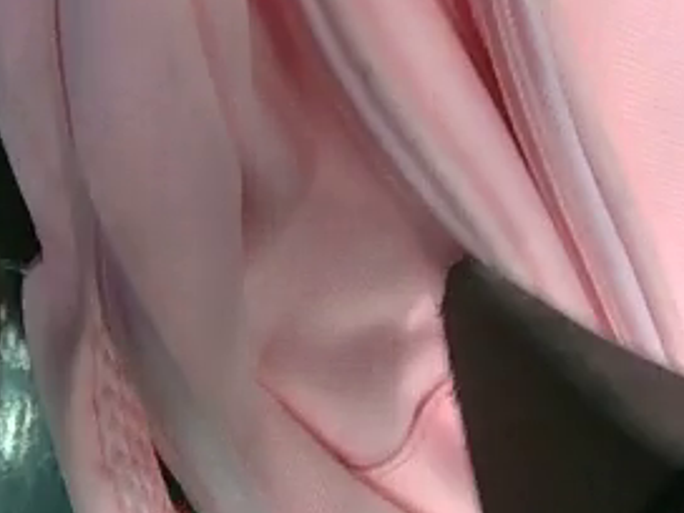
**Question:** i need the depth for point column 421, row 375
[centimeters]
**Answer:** 15.7 centimeters

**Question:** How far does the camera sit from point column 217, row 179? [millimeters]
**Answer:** 133 millimeters

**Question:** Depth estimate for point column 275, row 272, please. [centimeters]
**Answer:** 14.4 centimeters

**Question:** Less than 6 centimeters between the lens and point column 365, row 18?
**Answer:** no

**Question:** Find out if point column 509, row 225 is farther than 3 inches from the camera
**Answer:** yes

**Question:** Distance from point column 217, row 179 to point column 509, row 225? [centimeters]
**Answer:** 4.2 centimeters

